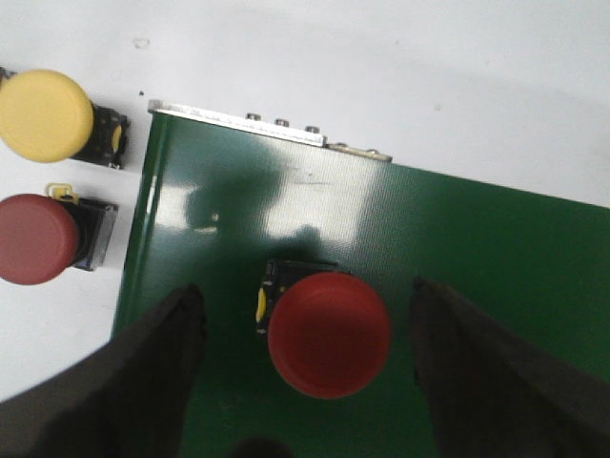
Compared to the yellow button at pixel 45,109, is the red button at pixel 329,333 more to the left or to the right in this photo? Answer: right
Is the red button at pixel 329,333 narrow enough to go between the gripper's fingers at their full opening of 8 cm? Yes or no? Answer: yes
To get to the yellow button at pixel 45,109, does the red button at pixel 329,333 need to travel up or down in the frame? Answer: up
